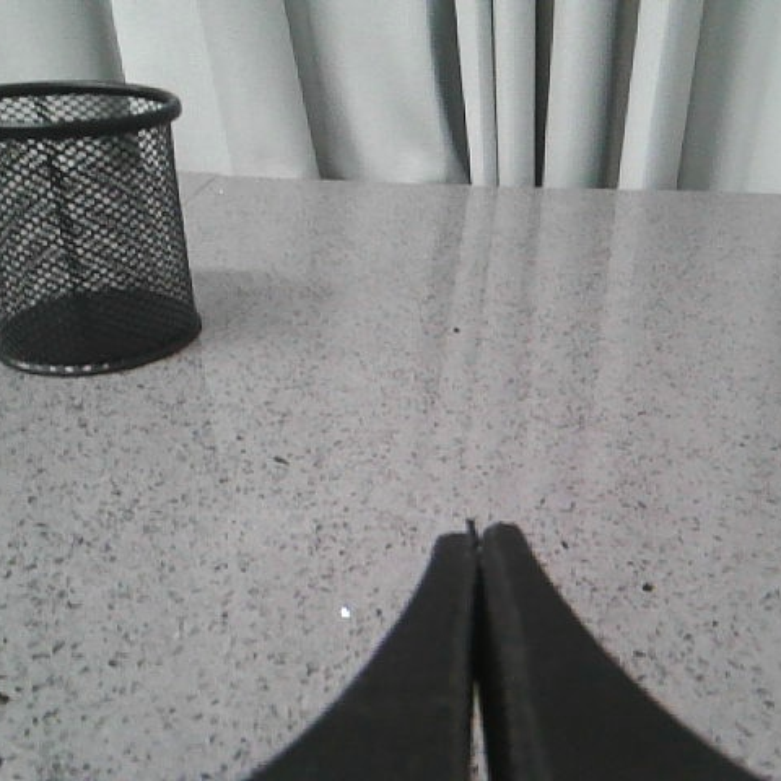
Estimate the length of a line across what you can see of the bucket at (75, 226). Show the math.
Real size ≈ 12.7 cm
Edges: (61, 81), (89, 374)
Apparent size = √((89 − 61)² + (374 − 81)²) = 294 px
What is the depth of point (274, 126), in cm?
58.2
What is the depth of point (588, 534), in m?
0.238
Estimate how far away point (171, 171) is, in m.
0.312
